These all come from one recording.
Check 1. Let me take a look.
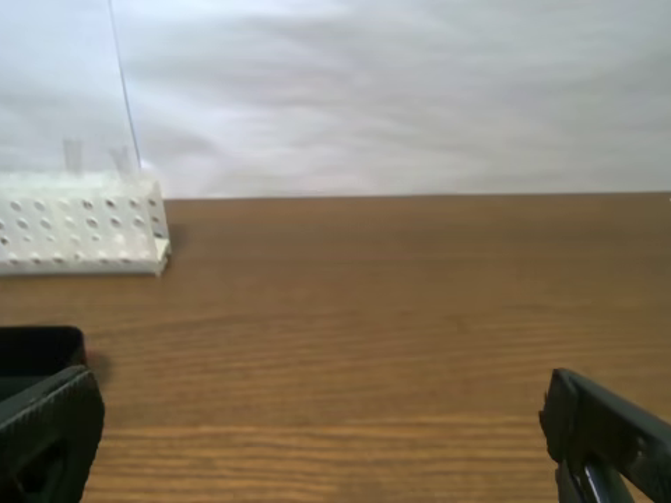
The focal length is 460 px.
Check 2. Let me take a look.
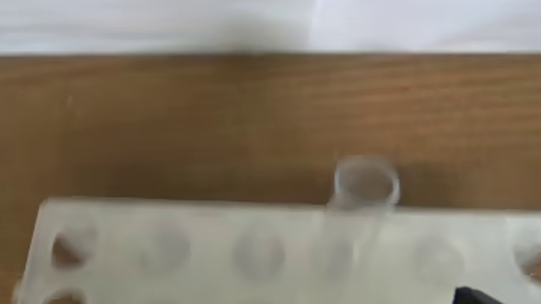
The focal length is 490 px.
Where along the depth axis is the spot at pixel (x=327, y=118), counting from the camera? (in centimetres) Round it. Approx. 29 cm
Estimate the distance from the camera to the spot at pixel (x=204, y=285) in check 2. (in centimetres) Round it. Approx. 15 cm
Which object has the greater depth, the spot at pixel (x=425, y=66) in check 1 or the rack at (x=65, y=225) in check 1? The spot at pixel (x=425, y=66) in check 1
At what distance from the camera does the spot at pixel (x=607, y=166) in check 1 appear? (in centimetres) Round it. Approx. 66 cm
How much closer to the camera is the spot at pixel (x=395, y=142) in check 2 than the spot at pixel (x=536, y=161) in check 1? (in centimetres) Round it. 35 cm
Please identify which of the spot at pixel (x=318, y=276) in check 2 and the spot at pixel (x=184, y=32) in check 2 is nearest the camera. The spot at pixel (x=318, y=276) in check 2
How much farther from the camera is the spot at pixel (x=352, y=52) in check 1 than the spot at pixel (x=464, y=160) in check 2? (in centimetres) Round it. 26 cm
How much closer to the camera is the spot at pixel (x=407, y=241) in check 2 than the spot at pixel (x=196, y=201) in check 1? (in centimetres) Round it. 45 cm
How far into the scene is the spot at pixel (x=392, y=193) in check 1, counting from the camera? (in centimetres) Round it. Approx. 65 cm
